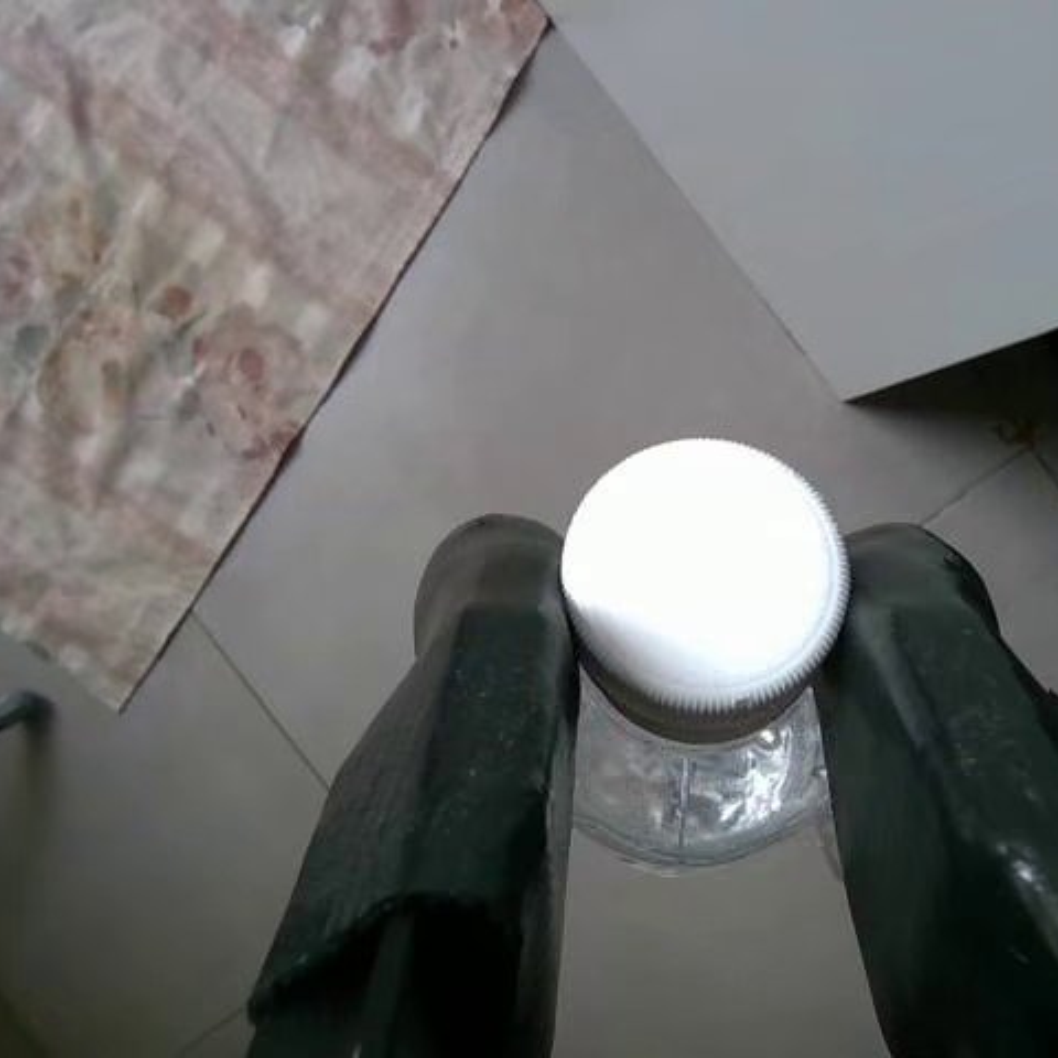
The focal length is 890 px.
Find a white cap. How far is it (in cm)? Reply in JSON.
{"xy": [706, 583], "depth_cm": 8.1}
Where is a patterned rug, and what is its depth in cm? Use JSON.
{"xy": [181, 197], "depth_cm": 66.1}
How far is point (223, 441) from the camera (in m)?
0.680
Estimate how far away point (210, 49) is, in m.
0.647
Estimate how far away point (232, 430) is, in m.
0.678
